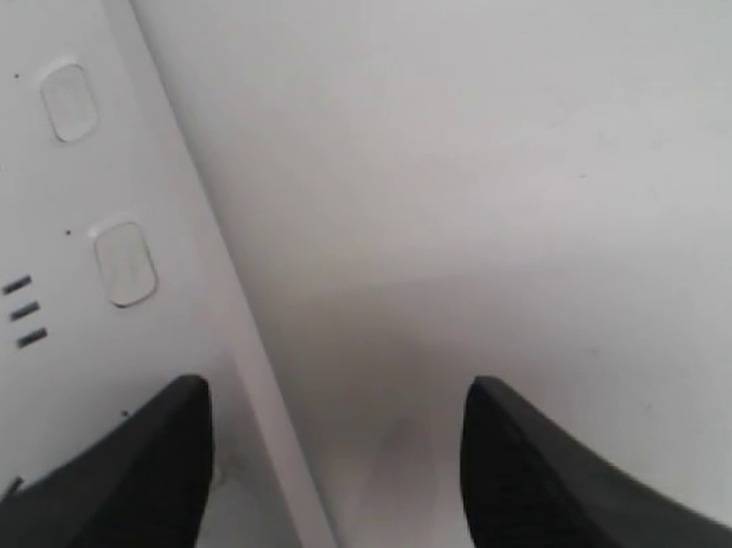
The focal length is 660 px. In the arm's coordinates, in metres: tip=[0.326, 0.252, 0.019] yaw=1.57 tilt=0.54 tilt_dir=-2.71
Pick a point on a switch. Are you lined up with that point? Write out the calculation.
Switch: pixel (124, 263)
Where the gripper would land: (365, 438)
Gap right in the picture ≈ -0.049 m
Gap up in the picture ≈ 0.037 m
Picture right, in the arm's axes = (cos(yaw), sin(yaw)) = (cos(1.57), sin(1.57)) = (0.001, 1.000)
Picture up, in the arm's axes = (-sin(yaw), cos(yaw)) = (-1.000, 0.001)
Move = gap right × picture right + gap up × picture up = -0.049 × (0.001, 1.000) + 0.037 × (-1.000, 0.001) = (-0.037, -0.049) m
Goal = tip + move = (0.326, 0.252) + (-0.037, -0.049) = (0.289, 0.203) m
Distance to move = √((-0.037)² + (-0.049)²) = 0.061 m
Lined up (within 0.02 m)? 0.061 ≥ 0.02, so no
